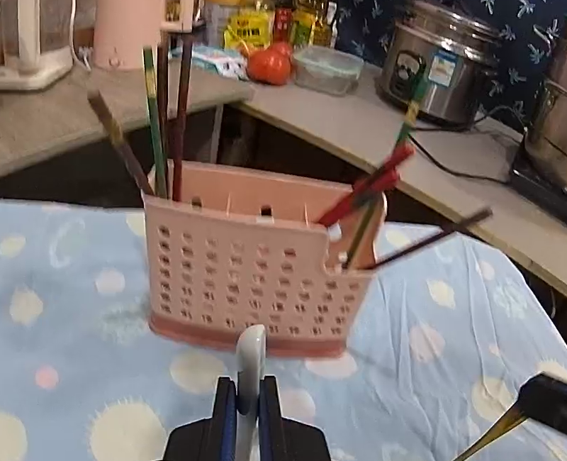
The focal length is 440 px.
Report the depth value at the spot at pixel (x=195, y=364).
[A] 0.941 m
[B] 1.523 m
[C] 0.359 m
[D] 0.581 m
C

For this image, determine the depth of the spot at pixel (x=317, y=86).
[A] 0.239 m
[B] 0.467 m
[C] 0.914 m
C

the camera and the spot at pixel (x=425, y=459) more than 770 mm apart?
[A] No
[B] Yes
A

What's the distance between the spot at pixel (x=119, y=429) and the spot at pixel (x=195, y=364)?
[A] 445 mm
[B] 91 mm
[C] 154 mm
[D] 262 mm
B

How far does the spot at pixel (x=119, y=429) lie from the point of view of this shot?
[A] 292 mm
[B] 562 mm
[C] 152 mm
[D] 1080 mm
A

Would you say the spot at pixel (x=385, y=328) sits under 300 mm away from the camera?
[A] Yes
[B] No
B

